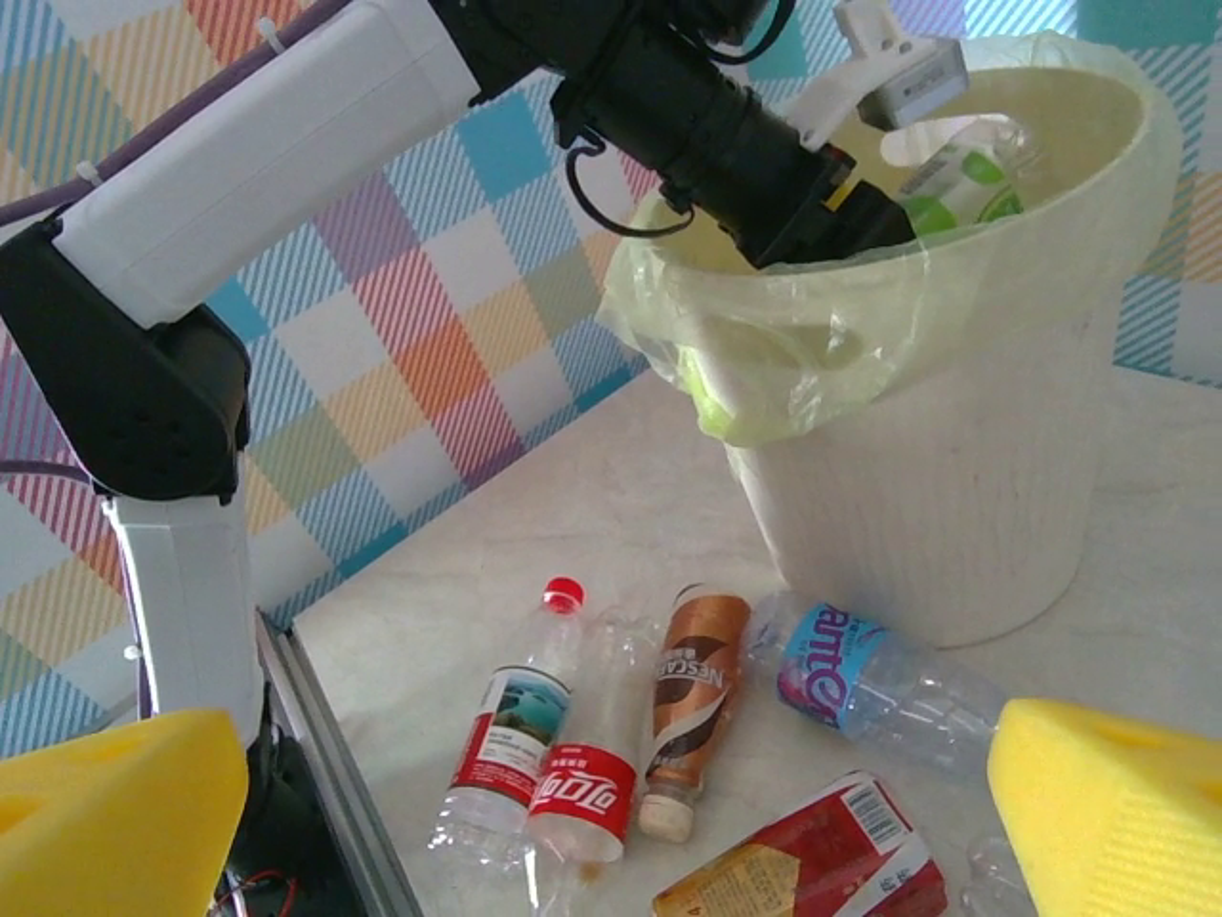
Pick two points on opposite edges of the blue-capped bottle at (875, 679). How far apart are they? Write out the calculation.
Actual size ≈ 6.9 cm
Endpoints: (850, 740), (896, 632)
Apparent size = √((896 − 850)² + (740 − 632)²) = 117 px
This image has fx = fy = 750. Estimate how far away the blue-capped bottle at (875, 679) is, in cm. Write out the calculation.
Depth = focal length × actual size / apparent size = 750 × 6.9 / 117 = 44.2 cm
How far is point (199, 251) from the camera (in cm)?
31.6
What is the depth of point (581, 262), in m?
0.89
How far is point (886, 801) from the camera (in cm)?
37.6
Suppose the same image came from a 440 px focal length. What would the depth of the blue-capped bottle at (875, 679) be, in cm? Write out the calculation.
Depth = focal length × actual size / apparent size = 440 × 6.9 / 117 = 25.9 cm
